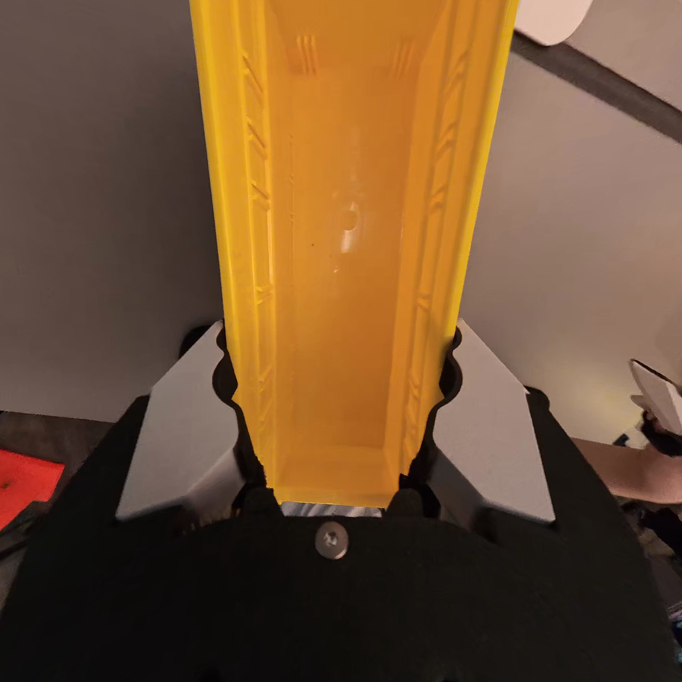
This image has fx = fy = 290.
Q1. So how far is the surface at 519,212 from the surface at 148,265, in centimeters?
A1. 45.7 centimeters.

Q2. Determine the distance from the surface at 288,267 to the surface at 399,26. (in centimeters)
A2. 13.4 centimeters.

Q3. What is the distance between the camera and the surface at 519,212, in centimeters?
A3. 35.9 centimeters.

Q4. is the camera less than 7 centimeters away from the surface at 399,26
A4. No.

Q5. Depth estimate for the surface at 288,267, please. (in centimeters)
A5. 18.8 centimeters.

